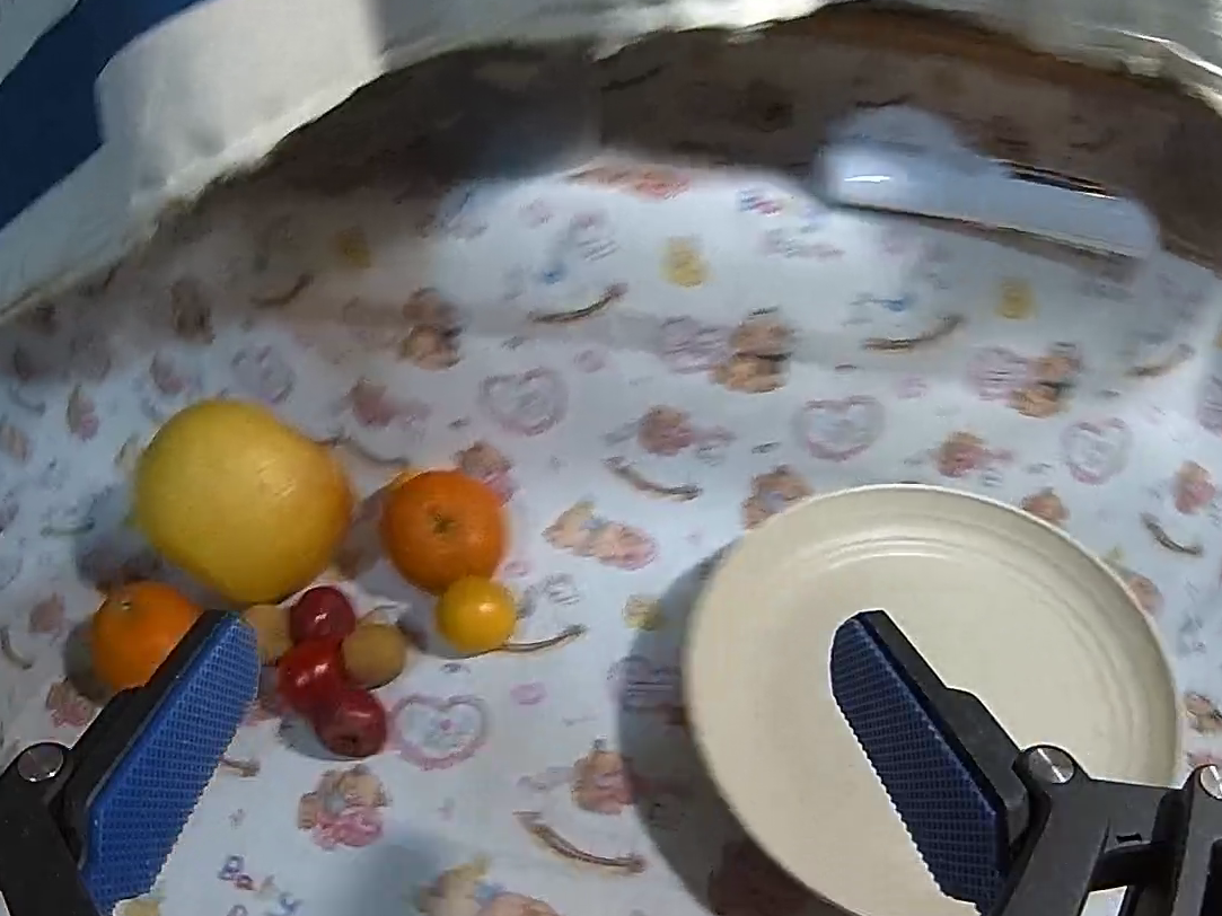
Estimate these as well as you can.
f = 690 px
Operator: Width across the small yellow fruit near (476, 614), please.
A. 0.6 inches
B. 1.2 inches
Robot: B.
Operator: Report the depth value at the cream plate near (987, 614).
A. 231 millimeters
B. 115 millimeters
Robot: A.
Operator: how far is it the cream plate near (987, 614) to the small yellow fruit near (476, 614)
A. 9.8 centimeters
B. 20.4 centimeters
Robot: B.
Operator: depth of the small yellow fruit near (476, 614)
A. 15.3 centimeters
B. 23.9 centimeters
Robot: B.
